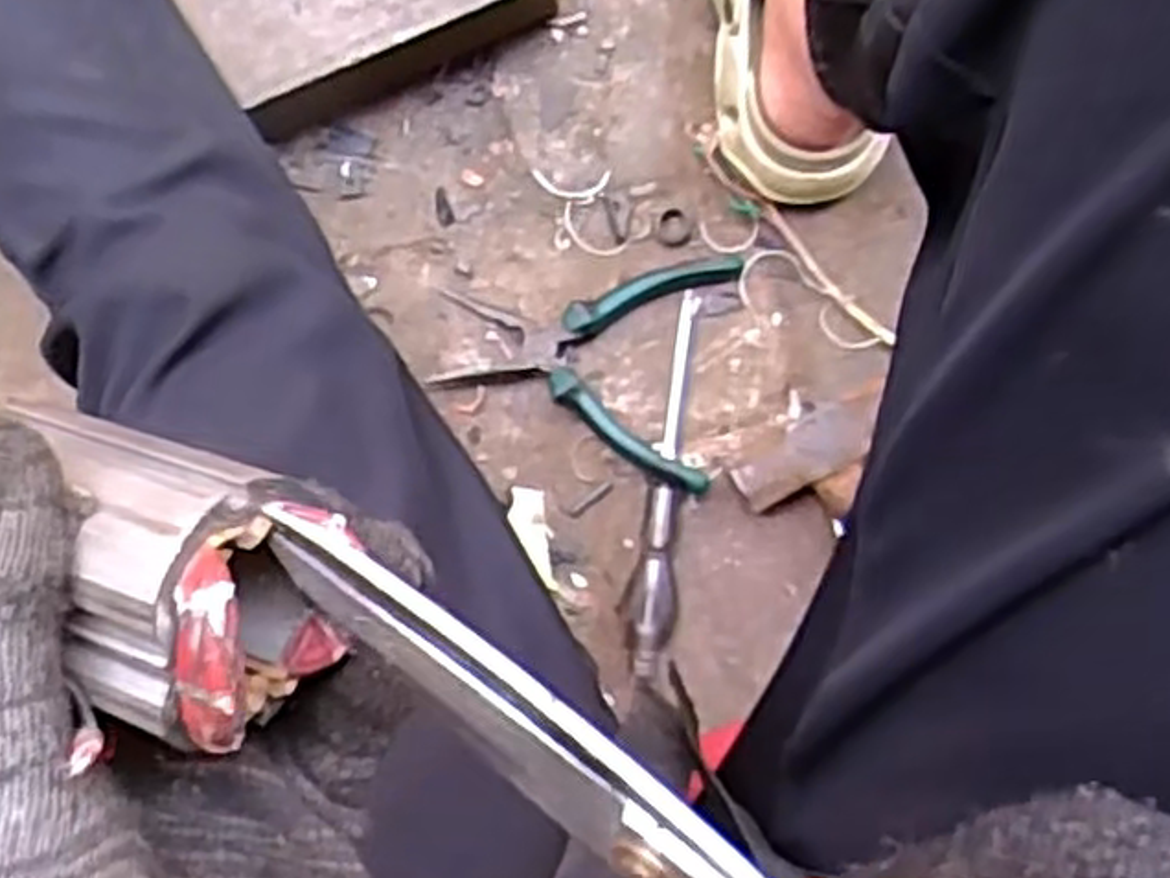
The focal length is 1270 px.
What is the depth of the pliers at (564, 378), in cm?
69.5
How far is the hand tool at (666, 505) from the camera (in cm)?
69.9
